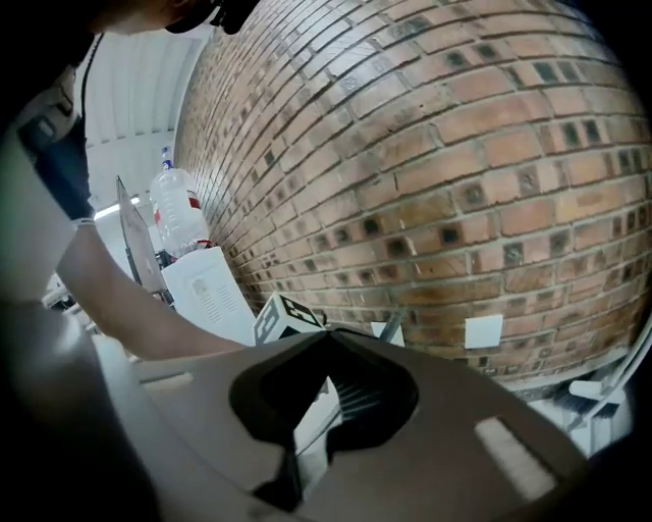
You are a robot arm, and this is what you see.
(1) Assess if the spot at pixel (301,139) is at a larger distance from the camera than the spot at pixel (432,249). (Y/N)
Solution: Y
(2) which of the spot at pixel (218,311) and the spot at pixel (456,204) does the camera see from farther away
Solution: The spot at pixel (218,311)
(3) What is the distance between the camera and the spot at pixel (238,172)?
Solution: 20.7 in
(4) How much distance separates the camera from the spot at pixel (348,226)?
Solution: 14.1 in
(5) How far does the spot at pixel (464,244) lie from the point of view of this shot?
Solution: 9.2 in
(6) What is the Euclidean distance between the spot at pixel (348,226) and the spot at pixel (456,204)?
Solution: 9.0 in
